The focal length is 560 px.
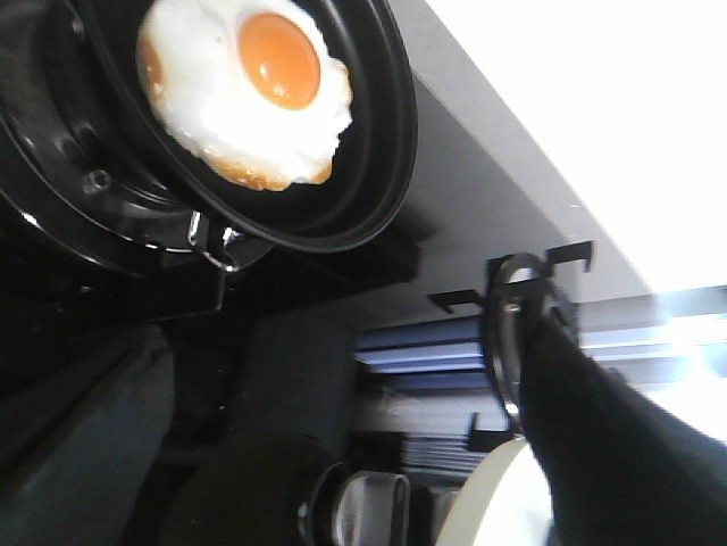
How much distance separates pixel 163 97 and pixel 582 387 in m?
0.155

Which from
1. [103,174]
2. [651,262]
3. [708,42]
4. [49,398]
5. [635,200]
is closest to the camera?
[49,398]

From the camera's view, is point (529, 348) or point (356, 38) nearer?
point (529, 348)

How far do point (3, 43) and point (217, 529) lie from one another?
21.4 centimetres

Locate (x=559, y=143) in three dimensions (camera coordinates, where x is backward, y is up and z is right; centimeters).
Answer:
(-68.5, 12.7, 23.9)

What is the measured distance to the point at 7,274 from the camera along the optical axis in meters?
0.199

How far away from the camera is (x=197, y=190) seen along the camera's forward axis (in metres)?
0.168

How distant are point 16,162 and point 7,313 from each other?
0.054 m

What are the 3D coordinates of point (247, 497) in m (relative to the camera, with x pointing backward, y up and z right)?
(-0.265, -0.118, -0.056)

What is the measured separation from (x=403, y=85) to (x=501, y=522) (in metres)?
0.211

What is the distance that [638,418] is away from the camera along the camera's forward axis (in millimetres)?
77

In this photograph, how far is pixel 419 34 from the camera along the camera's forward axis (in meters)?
0.504

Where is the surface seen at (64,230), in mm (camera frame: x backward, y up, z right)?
(-211, 7, -113)

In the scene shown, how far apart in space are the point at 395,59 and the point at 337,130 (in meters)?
0.064

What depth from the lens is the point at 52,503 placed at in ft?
0.228

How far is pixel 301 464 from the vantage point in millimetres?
296

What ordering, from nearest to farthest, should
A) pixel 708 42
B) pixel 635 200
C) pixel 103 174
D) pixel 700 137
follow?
pixel 103 174
pixel 708 42
pixel 700 137
pixel 635 200

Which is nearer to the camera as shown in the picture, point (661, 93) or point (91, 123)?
point (91, 123)

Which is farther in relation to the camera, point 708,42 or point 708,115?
point 708,115

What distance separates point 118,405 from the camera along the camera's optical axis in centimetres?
8.4

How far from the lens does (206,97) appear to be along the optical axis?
0.633 ft

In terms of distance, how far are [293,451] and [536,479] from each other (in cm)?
12.4

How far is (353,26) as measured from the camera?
0.283m
